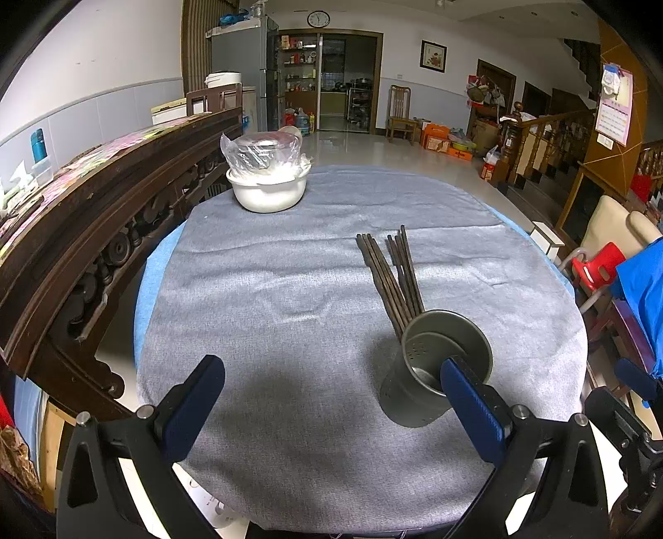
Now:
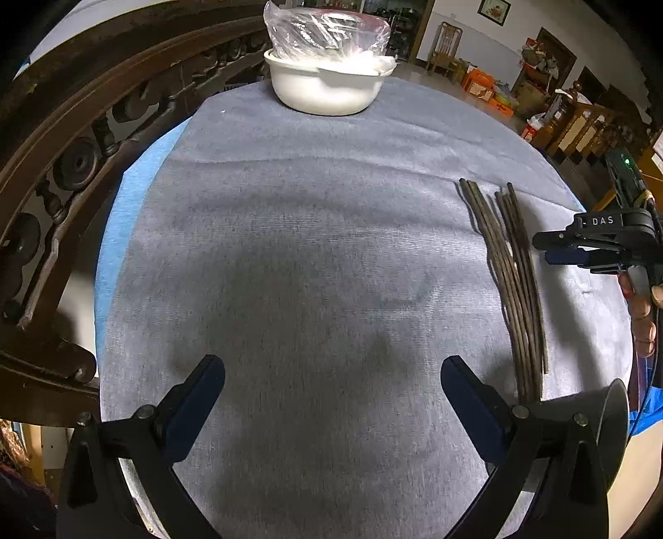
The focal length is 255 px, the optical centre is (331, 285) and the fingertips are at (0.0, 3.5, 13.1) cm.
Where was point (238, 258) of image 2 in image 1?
[219, 301]
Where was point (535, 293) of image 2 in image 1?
[416, 293]
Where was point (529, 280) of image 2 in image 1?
[411, 286]
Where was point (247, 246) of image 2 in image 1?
[223, 295]
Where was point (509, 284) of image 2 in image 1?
[389, 291]
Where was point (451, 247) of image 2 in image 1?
[343, 278]
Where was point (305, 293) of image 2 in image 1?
[252, 315]
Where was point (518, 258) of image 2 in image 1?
[401, 274]
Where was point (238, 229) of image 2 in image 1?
[218, 286]
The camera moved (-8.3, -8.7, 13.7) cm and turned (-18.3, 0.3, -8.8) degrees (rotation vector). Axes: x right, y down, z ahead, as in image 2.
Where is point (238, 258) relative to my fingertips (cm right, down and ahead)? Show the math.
Same point in image 1: (219, 301)
Lens distortion: small
Corrected for the turn = (219, 301) rotated by (18.3, -0.3, 8.8) degrees = (218, 200)
Disparity in y = 200 - 258 = -58 px
Pixels from centre = 200 - 285 = -85 px
Depth = (focal length * move down - pixels from centre * move ahead) / disparity = (255 * (-8.7) - (-85) * 13.7) / (-58) = (-2218.5 - (-1164.5)) / (-58) = -1054 / (-58) = 18.2 cm
Right of the camera ~ -7.0 cm
Down from the camera ~ -2.1 cm
Offset = (right, down, depth) - fingertips = (-7.0, -2.1, 18.2) - (0.0, 3.5, 13.1) = (-7.0, -5.6, 5.1) cm
Between the fingers? no
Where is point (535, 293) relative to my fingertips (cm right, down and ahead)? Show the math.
Same point in image 1: (416, 293)
Lens distortion: too large to triangulate
Depth by eye ~ 19.8 cm
Right of the camera ~ 20.9 cm
Down from the camera ~ 0.9 cm
Offset = (right, down, depth) - fingertips = (20.9, 0.9, 19.8) - (0.0, 3.5, 13.1) = (20.9, -2.6, 6.7) cm
Between the fingers? no
